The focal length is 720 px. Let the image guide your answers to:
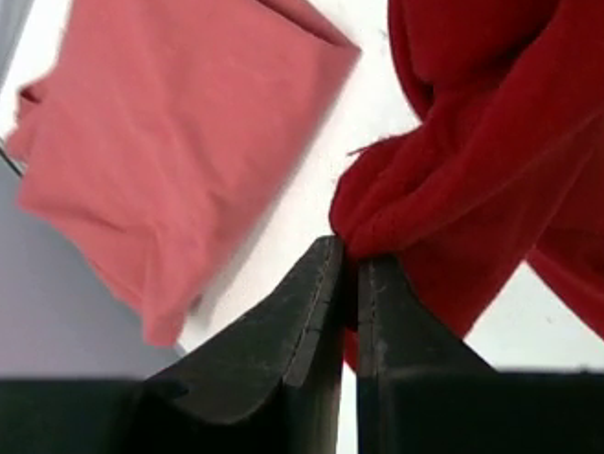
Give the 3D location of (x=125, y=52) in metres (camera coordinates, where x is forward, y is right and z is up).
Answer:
(0.480, -0.115, 0.115)

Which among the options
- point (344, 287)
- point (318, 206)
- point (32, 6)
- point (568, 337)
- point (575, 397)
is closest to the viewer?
point (575, 397)

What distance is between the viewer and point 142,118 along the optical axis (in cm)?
48.8

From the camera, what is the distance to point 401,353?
88mm

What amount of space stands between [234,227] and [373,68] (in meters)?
0.134

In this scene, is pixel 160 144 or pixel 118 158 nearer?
pixel 160 144

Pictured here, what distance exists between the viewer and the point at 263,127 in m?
0.434

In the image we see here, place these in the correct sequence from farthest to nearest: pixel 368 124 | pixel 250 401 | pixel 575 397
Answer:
pixel 368 124 → pixel 250 401 → pixel 575 397

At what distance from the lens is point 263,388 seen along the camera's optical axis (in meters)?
0.077

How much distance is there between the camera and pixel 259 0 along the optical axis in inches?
17.33

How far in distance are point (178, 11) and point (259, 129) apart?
0.092 meters

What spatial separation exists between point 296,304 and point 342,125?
33.7 centimetres

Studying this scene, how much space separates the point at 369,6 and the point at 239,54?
84mm

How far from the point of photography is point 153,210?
518 mm

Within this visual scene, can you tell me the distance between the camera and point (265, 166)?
444 millimetres

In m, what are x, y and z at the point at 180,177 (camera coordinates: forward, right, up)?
(0.467, -0.076, 0.032)

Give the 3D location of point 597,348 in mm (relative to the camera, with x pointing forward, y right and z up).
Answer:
(368, 156, -64)

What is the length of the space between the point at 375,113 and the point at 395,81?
23 mm

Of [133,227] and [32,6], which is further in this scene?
[32,6]

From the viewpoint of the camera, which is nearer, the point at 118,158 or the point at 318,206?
the point at 318,206

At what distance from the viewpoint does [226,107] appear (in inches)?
17.41

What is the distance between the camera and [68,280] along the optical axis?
0.645 m

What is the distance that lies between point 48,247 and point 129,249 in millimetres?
161
